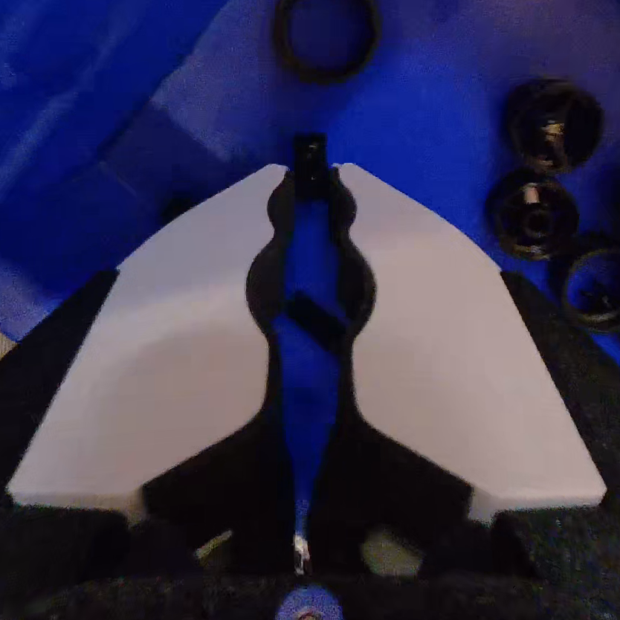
Say the depth of the spot at x=399, y=157. (in centimetres) Answer in a sentence.
Answer:
The camera depth at the spot at x=399, y=157 is 14.9 cm.
Say how much deeper the spot at x=230, y=241 sits than the spot at x=37, y=56. (in centimetres) Answer in a sentence.
Answer:
Relative to the spot at x=37, y=56, the spot at x=230, y=241 is further back by 2.4 cm.
Relative to the camera, is the spot at x=530, y=326 nearer than the spot at x=263, y=1?
Answer:
yep
Distance of the spot at x=314, y=393 from the lens (centimetres)? Answer in a sentence.
Answer:
The distance between the lens and the spot at x=314, y=393 is 18.1 cm.
How far from the spot at x=314, y=393 is the spot at x=399, y=157 (centimetres)? Answer in a sentence.
Answer:
The direct distance between the spot at x=399, y=157 and the spot at x=314, y=393 works out to 7.4 cm.
How far back from the lens is the spot at x=563, y=145 (centimetres)? Answer in a sentence.
Answer:
The camera depth at the spot at x=563, y=145 is 13.7 cm.
distance the spot at x=530, y=326 and the spot at x=563, y=145
(in centimetres) Answer in a sentence.
Answer:
The vector from the spot at x=530, y=326 to the spot at x=563, y=145 has a length of 7.2 cm.
